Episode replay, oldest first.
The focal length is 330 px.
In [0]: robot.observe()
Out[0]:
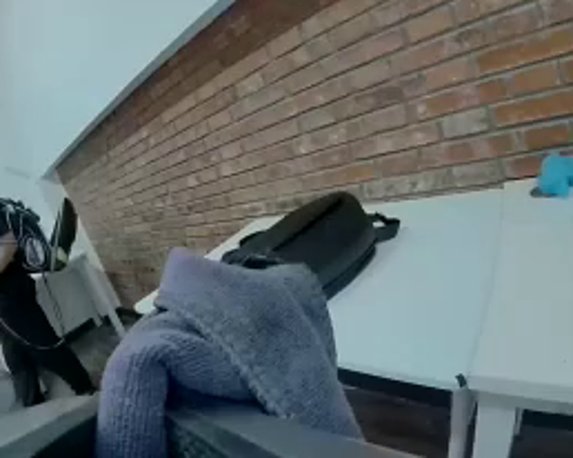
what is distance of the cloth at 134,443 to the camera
Around 3.1in.
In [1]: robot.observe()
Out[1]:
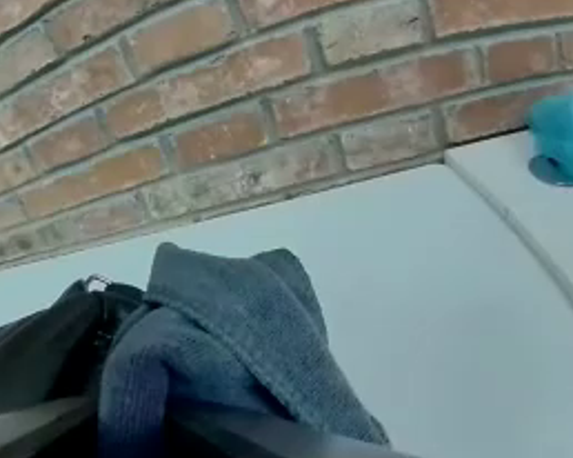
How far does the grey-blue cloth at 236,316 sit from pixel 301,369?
Around 1.1in.
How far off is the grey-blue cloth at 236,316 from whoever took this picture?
Around 4.4in.
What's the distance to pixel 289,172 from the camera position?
Around 16.2in.
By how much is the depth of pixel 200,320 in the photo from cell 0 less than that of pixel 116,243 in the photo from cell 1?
12.7in.
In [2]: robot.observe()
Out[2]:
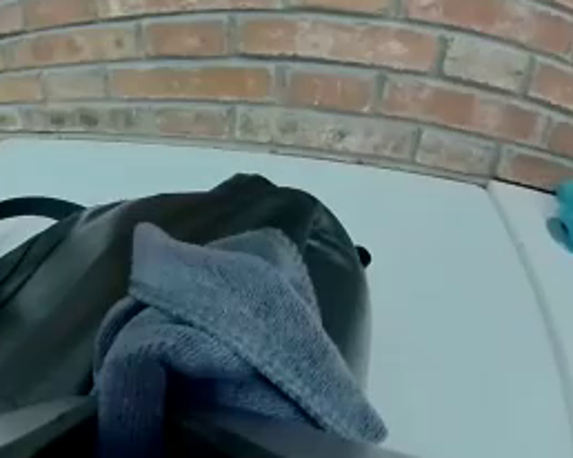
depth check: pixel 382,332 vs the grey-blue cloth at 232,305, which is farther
Pixel 382,332.
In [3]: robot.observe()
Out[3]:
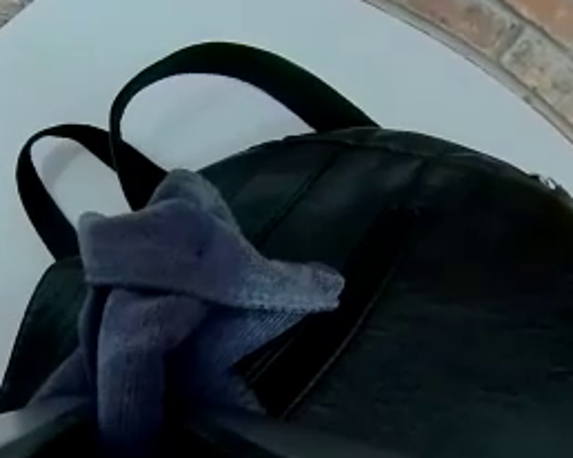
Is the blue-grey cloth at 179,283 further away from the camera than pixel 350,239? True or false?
False.
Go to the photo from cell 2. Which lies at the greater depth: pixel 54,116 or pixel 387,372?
Pixel 54,116.
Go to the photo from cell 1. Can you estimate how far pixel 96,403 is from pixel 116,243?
Around 15.5in.
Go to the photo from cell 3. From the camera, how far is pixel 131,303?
Around 3.6in.
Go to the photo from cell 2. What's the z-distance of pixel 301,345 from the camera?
Around 4.6in.
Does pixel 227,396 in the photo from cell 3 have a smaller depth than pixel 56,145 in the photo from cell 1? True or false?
True.
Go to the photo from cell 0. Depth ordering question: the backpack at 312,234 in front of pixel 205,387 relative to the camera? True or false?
False.
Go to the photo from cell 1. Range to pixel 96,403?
Around 3.1in.
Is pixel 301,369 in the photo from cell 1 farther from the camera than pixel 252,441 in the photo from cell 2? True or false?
True.
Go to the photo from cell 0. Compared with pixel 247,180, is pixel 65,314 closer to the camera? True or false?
False.
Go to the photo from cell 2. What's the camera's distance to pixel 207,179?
Around 17.0in.
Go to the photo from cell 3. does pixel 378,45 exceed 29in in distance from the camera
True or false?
False.
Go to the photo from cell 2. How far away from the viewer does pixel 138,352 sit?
Around 3.4in.
